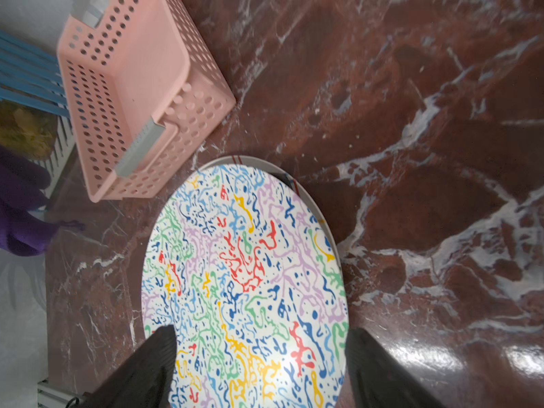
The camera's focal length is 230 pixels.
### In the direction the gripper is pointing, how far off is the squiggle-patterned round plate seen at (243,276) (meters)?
0.109

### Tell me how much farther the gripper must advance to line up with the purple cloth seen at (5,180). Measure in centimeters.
20.2

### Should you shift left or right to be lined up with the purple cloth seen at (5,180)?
left

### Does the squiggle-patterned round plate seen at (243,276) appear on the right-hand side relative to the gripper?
No

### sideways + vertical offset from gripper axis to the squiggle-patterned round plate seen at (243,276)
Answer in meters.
left by 0.022, down by 0.070

